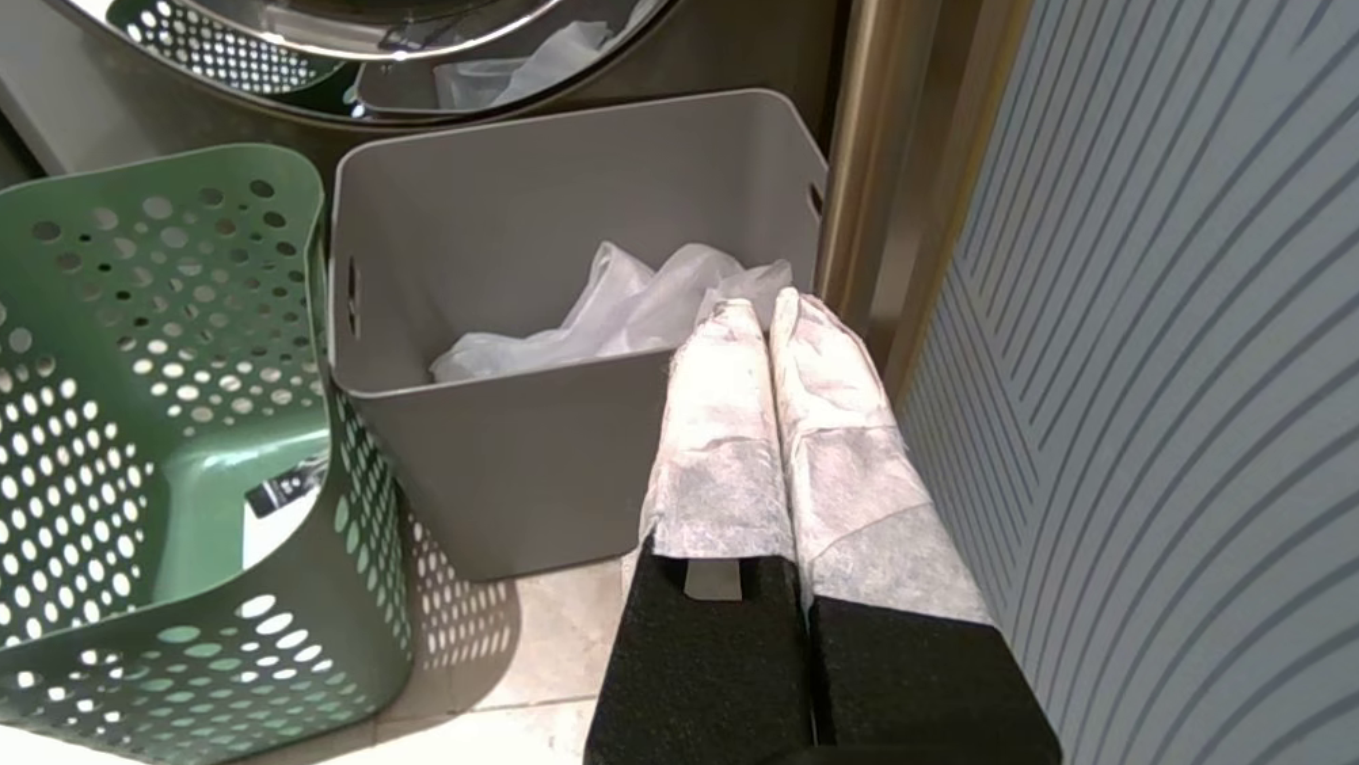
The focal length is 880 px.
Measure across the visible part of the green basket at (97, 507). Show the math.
Real span ≈ 42.5 cm
Opposite edges: (35, 182), (147, 761)
Span in the image = √((147 - 35)² + (761 - 182)²) = 590 px
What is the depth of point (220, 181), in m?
0.680
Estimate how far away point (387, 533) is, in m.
0.640
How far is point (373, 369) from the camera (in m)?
0.614
